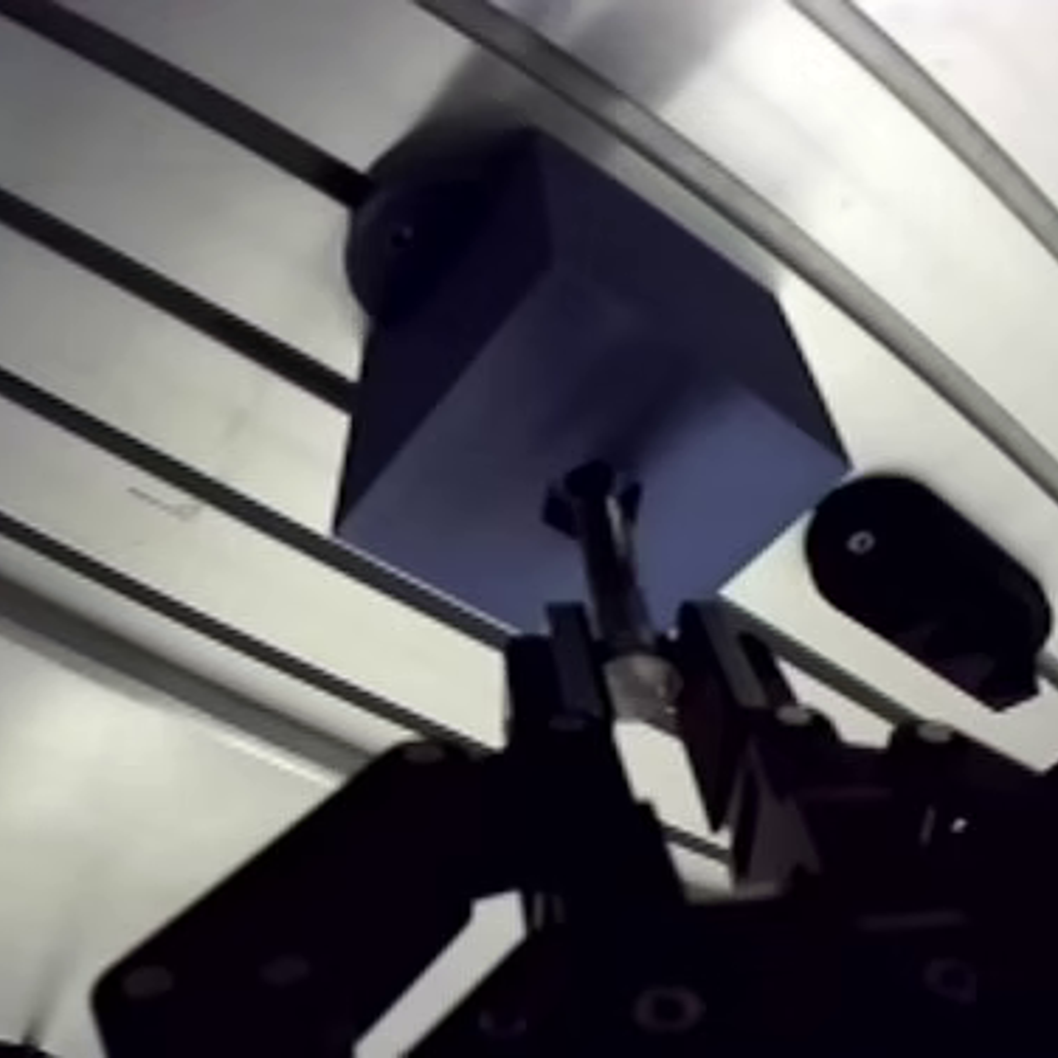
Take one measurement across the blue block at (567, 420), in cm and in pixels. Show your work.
Physical size ≈ 10.9 cm
Opposite edges: (351, 273), (760, 552)
Size in the image = √((760 − 351)² + (552 − 273)²) = 495 px
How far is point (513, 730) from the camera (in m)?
0.139
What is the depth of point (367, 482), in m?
0.208
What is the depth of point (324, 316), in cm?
26.2
